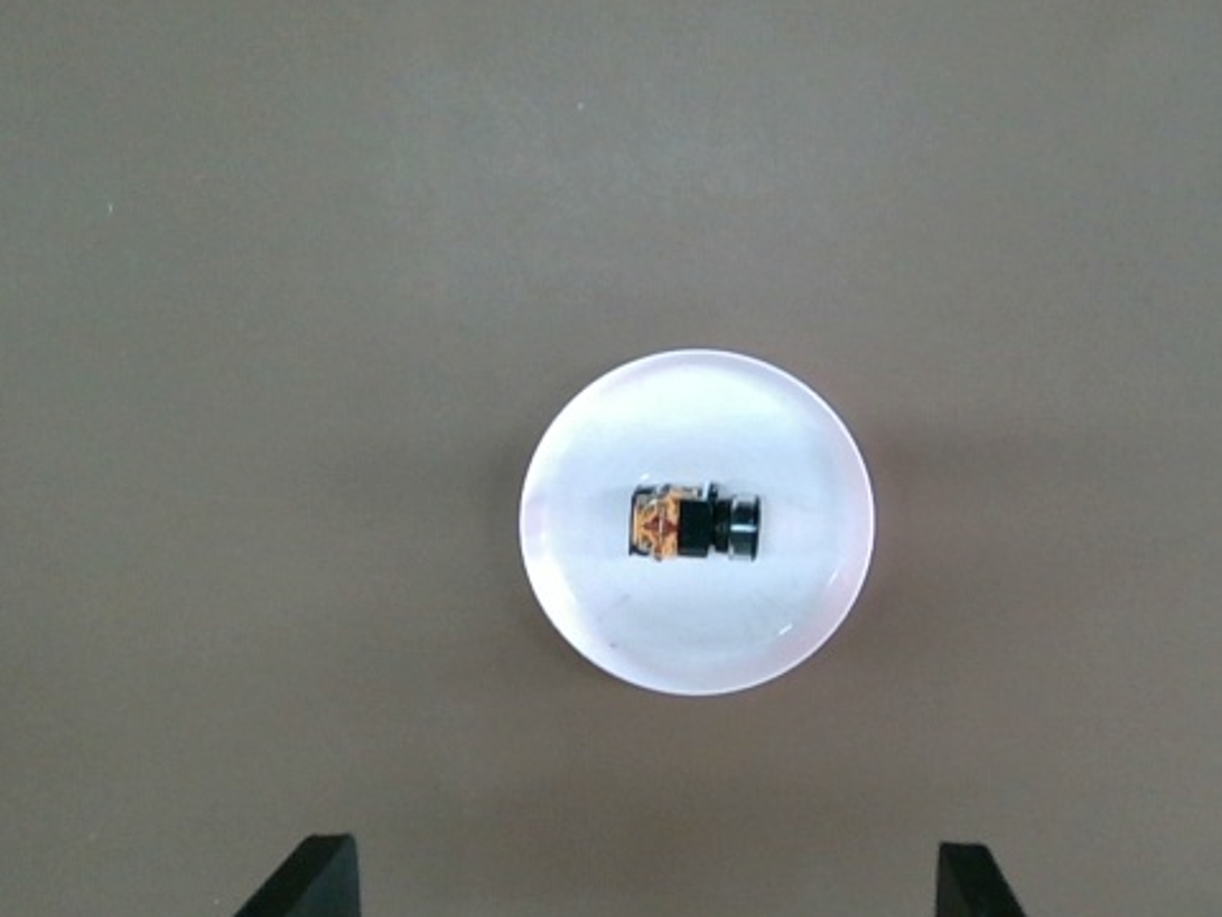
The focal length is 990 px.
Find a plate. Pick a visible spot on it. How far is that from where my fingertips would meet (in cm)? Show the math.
Where the fingertips would meet: at (657, 867), depth ≈ 16.4 cm
Plate: at (683, 625), depth ≈ 54.3 cm
Ahead = object depth - fingertip depth = 54.3 - 16.4 = 37.9 cm
Right of the fingertips ≈ -1.0 cm
Down from the fingertips ≈ 0.4 cm
Total distance = √(ahead² + right² + down²) = √(37.9² + (-1.0)² + 0.4²) = 37.9 cm
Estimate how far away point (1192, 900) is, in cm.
59.4
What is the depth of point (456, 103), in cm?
48.5
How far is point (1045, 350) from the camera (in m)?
0.52
